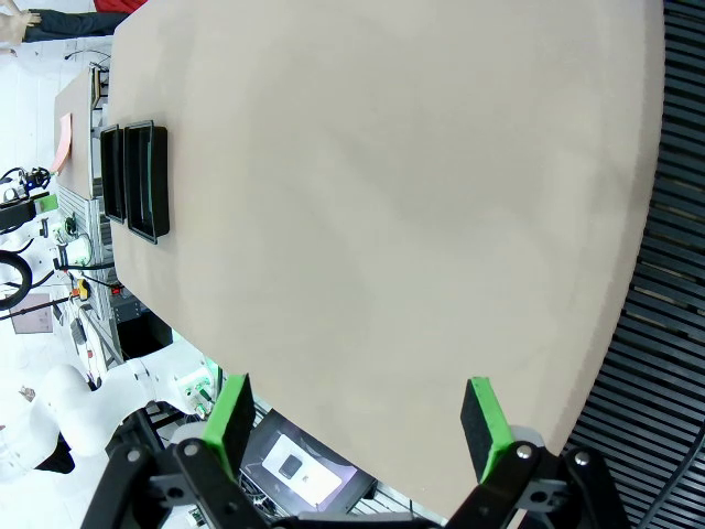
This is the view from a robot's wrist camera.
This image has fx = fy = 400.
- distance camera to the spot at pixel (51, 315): 227.4 centimeters
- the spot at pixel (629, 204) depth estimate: 19.2 centimeters
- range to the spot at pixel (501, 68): 22.3 centimeters
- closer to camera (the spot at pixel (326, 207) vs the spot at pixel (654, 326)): The spot at pixel (654, 326)
